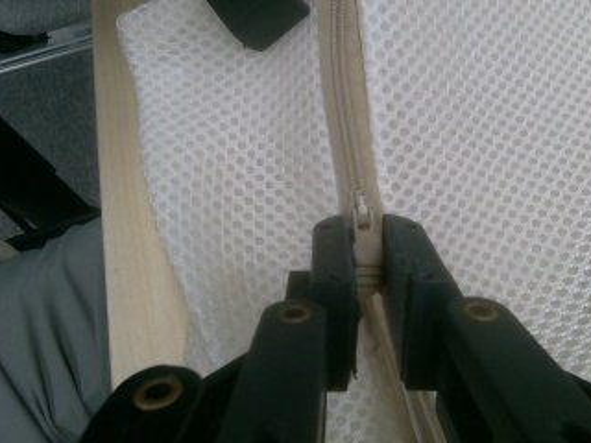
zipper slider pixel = (x=362, y=220)
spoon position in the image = spoon not found
